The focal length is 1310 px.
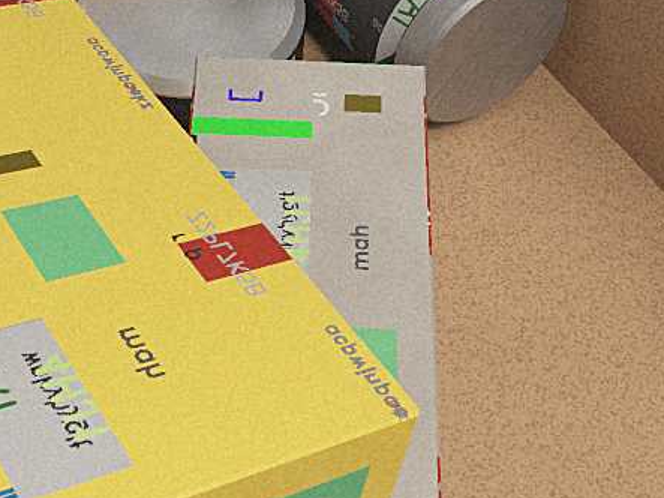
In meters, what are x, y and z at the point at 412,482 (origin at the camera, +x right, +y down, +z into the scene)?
(0.018, 0.053, 0.297)

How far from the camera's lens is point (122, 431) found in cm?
24.7

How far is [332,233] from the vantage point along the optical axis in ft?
1.100

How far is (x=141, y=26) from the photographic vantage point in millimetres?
474

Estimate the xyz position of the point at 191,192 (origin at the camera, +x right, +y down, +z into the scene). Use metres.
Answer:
(-0.033, -0.013, 0.308)

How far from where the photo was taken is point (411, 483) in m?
0.297

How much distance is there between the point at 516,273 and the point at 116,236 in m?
0.208

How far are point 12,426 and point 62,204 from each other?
69 mm

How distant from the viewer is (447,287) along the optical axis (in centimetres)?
45.9

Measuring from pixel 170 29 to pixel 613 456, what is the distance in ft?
0.707

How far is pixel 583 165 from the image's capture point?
494 millimetres

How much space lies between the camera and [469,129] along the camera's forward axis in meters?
0.501

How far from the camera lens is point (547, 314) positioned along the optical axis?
1.494 feet

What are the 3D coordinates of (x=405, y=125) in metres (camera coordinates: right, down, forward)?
(0.020, -0.034, 0.357)

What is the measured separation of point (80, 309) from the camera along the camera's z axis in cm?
27.0
